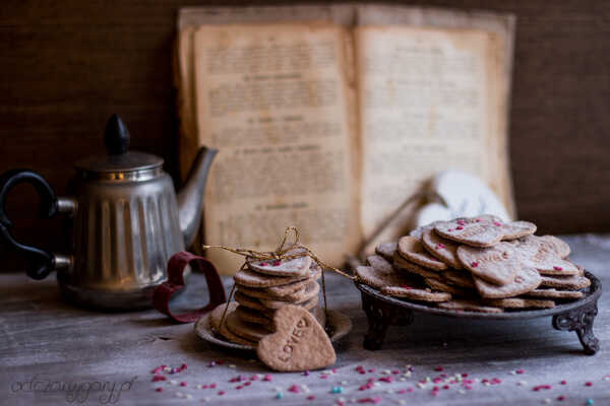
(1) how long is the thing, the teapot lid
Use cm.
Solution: 6.9
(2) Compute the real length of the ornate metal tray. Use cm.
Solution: 16.8
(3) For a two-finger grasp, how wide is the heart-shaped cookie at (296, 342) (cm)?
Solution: 5.1
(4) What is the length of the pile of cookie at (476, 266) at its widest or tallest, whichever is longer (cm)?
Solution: 16.3
